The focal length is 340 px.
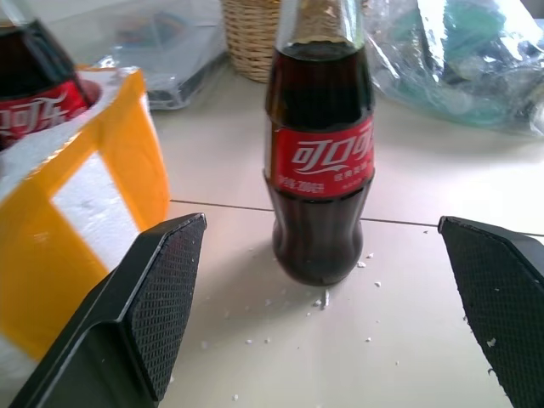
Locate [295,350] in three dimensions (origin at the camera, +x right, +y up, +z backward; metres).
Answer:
(0.014, -0.079, -0.178)

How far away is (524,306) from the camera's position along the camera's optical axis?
0.214 feet

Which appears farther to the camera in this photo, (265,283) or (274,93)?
(265,283)

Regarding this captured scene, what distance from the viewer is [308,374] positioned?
169mm

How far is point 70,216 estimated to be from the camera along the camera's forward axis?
14.4 cm

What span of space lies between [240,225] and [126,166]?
86mm

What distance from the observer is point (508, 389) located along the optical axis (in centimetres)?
6.9

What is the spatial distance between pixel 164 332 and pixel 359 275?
0.158 meters

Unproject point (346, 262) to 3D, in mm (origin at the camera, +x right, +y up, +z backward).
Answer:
(47, -35, -202)

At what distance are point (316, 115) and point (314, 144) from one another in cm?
1.2

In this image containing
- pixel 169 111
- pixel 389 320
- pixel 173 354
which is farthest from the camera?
pixel 169 111

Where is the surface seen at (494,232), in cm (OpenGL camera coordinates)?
(5.2, -0.7, -7.6)

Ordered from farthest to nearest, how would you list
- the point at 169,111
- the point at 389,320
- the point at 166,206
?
the point at 169,111, the point at 166,206, the point at 389,320

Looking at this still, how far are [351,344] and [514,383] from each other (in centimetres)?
11.6

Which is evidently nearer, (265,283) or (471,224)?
(471,224)

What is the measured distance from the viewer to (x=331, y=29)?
121 mm

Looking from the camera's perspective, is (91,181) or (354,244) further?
(354,244)

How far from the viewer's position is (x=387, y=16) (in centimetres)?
32.9

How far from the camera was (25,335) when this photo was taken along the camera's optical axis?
0.431 ft

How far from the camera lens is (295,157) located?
142 mm

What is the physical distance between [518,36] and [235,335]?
1.171 ft

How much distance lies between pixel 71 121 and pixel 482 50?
0.335 metres

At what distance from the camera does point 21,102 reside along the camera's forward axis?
152 mm
